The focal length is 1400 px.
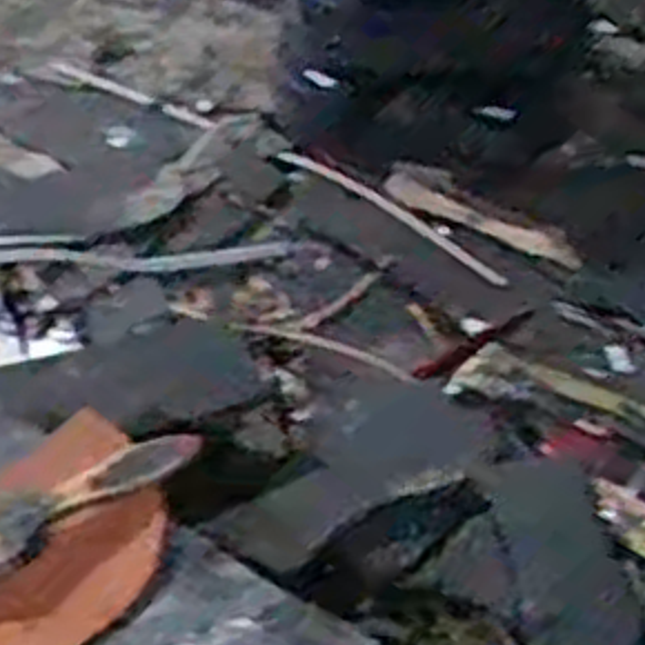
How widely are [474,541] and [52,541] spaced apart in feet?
0.892

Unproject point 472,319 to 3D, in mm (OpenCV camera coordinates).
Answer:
(106, -3, 1005)

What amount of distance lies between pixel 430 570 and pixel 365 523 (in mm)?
48

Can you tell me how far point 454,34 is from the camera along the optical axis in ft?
3.939

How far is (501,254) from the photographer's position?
3.518ft

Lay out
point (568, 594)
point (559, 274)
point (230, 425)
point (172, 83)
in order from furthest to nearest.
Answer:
point (172, 83) → point (559, 274) → point (230, 425) → point (568, 594)

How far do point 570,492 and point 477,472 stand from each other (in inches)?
2.26

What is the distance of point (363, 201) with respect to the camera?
1.115 metres

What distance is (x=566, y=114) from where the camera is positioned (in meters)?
1.202

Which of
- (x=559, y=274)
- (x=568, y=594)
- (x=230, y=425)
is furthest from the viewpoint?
(x=559, y=274)

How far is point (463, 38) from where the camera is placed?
120.5 cm

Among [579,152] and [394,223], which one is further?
[579,152]

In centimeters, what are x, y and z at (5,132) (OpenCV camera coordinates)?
(-26.2, -15.7, 113.5)

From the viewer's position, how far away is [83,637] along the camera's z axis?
696mm

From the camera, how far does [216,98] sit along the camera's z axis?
3.948 ft

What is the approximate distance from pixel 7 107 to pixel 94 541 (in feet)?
1.833

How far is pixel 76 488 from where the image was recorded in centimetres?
72.6

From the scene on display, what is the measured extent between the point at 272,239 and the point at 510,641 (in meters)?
0.375

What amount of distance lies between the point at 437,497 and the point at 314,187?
324 mm

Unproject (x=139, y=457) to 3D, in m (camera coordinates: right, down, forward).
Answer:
(-0.096, 0.070, 0.728)

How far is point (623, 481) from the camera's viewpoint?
34.78 inches

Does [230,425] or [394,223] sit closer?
[230,425]

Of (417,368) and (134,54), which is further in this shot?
(134,54)
